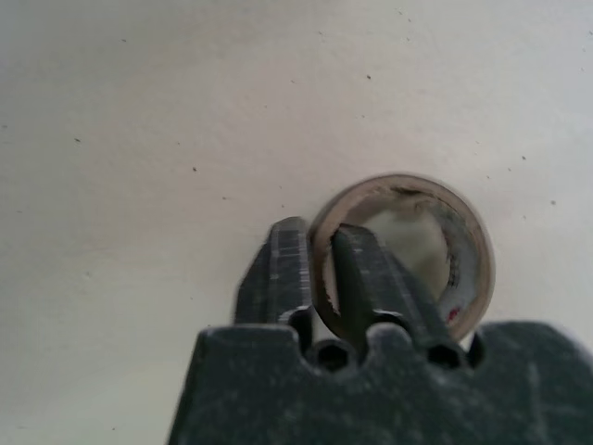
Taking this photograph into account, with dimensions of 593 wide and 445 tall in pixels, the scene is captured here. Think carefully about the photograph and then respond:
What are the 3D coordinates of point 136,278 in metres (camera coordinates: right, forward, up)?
(-0.047, 0.107, -0.018)

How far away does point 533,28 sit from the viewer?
0.410ft

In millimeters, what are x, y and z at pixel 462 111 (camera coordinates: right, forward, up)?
(55, 120, 35)

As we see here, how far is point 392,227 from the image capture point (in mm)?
112

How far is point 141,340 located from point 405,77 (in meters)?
0.115

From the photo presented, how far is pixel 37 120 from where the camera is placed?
0.105 m

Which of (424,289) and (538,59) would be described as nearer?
(424,289)

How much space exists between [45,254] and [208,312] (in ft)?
0.163

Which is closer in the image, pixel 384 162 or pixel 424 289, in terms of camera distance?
pixel 424 289

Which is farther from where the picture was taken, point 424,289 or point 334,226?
point 334,226

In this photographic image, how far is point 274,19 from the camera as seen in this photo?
0.373 ft

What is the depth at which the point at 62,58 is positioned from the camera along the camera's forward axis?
0.347 feet

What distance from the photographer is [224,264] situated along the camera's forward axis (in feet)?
0.358

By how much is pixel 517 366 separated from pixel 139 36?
123 mm

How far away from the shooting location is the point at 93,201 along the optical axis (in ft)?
0.349

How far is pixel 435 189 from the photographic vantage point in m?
0.113

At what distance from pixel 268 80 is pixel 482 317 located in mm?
98

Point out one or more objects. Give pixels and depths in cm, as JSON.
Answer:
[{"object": "tape roll", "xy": [403, 249], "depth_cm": 11.2}]
